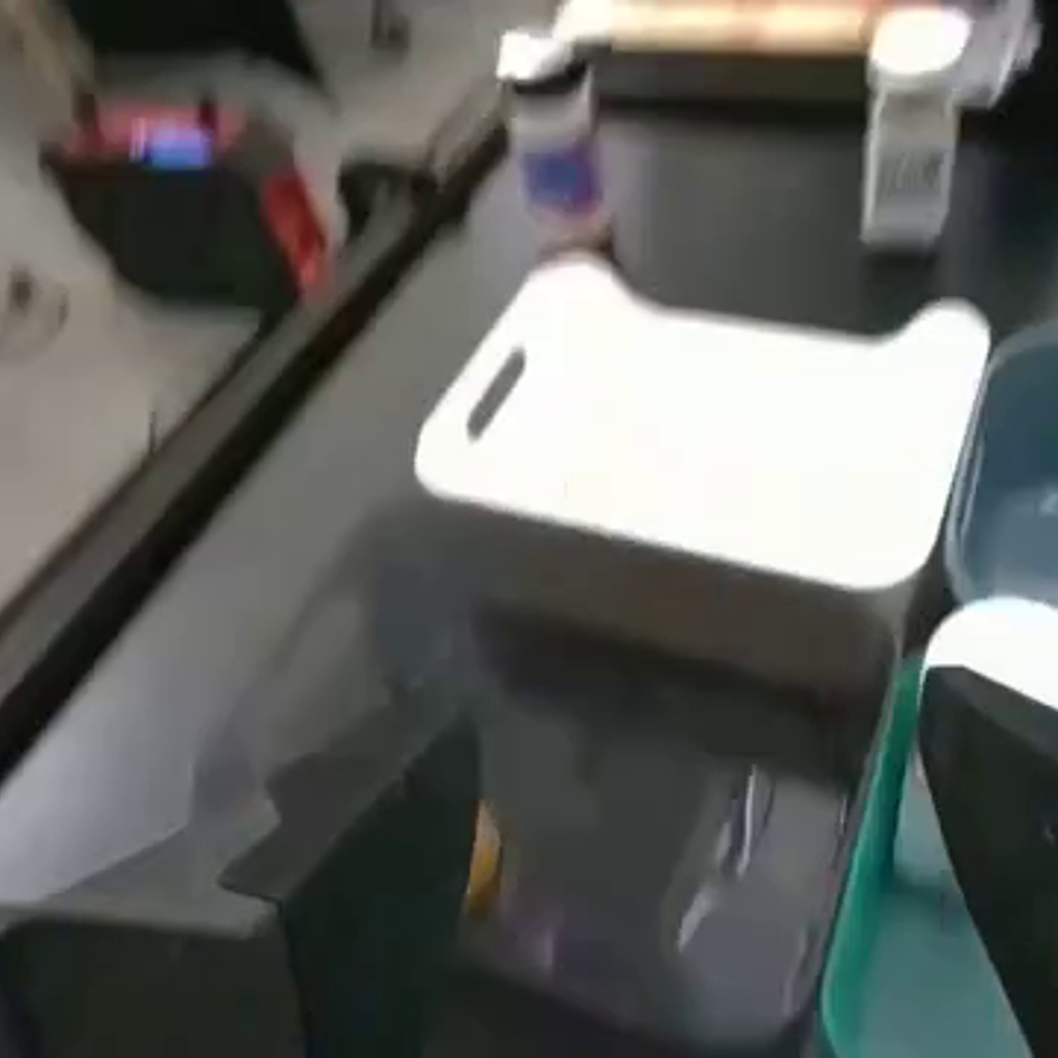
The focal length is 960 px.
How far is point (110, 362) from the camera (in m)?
2.07
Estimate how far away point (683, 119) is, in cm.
65.2
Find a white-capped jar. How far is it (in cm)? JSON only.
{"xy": [921, 163], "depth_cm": 48.6}
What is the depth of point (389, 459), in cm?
49.0
